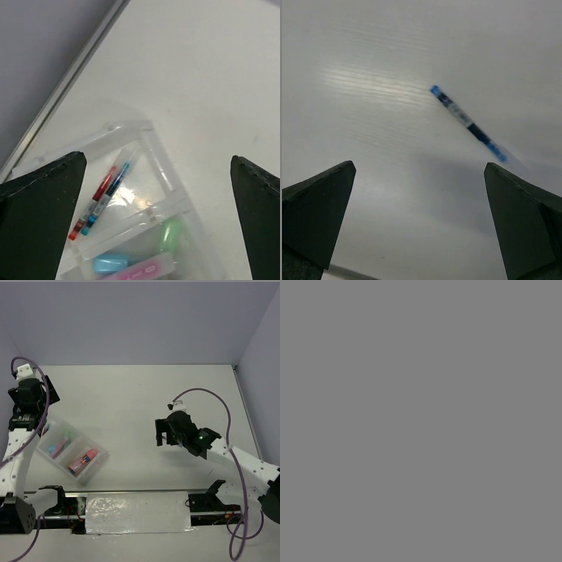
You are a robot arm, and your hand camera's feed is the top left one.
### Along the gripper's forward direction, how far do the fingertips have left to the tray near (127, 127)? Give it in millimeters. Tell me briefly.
The approach-axis offset between the TCP and the tray near (127, 127) is 140 mm.

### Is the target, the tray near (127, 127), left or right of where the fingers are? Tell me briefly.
In this image, the tray near (127, 127) sits on the gripper's left.

